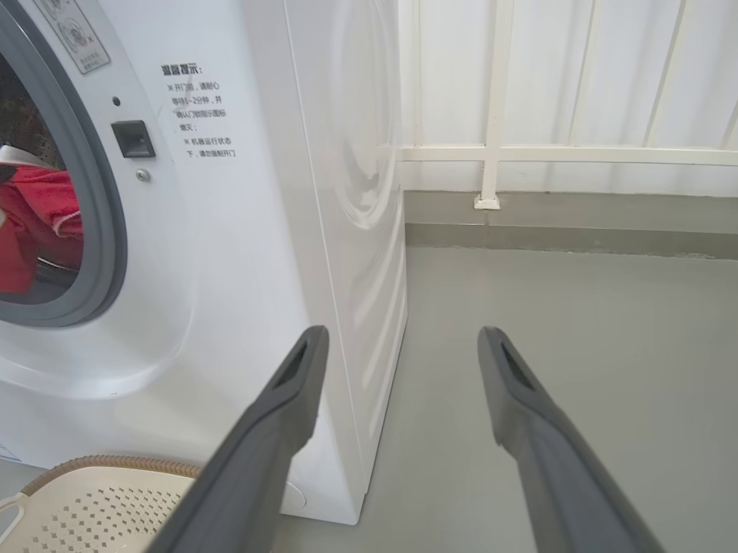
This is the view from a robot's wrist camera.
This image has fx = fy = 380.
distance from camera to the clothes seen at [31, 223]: 32.0 centimeters.
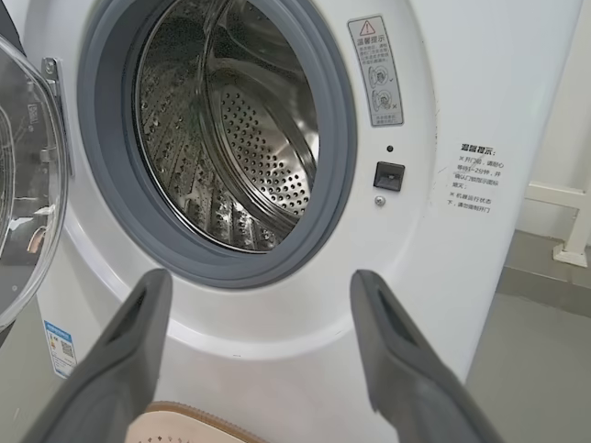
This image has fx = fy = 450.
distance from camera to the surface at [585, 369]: 88.2 centimeters.
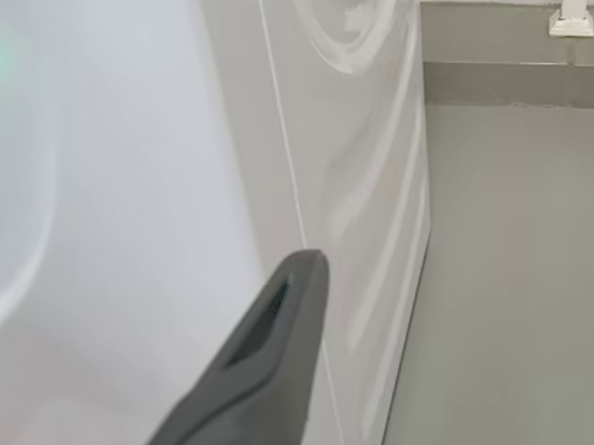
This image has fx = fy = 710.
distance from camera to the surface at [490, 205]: 79.9 centimeters.
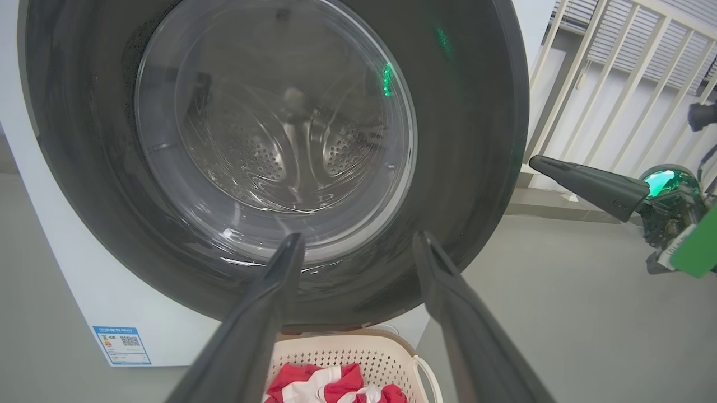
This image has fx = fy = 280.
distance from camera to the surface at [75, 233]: 32.4 centimeters.
